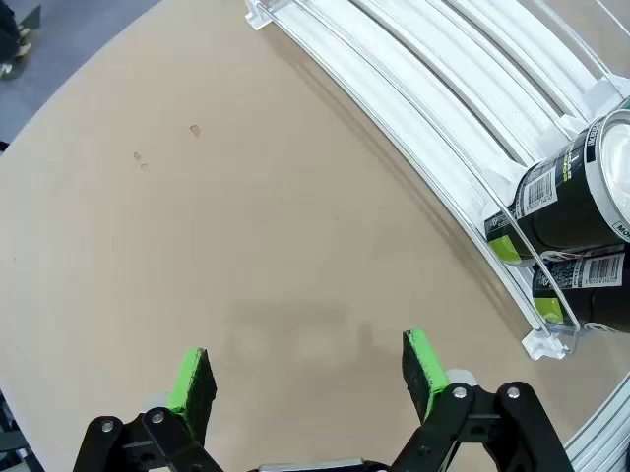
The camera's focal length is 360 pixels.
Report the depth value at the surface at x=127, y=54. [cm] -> 29.8 centimetres
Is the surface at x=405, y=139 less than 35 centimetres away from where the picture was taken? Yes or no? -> yes
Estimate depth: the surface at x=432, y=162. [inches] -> 9.7 inches
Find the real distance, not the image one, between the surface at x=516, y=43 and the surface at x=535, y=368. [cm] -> 28.1 centimetres
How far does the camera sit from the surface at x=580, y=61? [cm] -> 25.2 centimetres
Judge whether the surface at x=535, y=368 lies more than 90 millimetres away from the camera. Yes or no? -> yes
